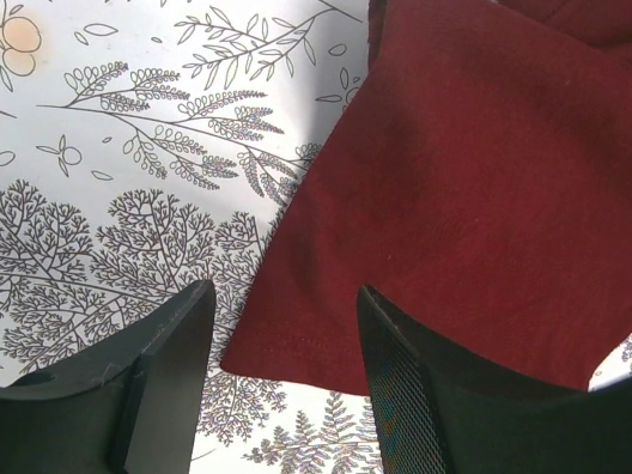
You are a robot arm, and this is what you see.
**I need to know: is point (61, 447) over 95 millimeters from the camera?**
no

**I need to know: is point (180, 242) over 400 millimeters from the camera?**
no

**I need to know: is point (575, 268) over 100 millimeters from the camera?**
yes

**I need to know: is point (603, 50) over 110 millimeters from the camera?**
yes

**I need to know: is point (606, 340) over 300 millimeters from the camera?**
no

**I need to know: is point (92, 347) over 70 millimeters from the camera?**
yes

